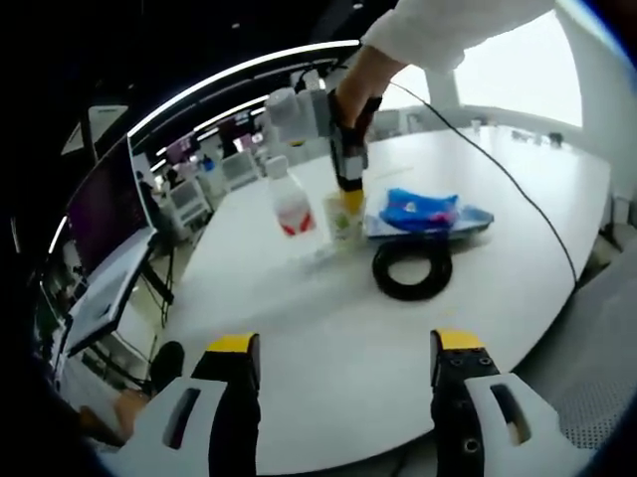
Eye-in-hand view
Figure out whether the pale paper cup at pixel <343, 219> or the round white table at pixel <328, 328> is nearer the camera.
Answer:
the round white table
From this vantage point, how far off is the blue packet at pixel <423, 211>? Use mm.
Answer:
332 millimetres
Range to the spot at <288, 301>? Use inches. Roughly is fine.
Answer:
11 inches
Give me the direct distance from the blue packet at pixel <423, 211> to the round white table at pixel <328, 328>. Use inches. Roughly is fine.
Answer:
9 inches
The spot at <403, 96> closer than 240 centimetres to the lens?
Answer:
no
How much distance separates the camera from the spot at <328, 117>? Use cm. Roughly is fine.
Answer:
22 centimetres
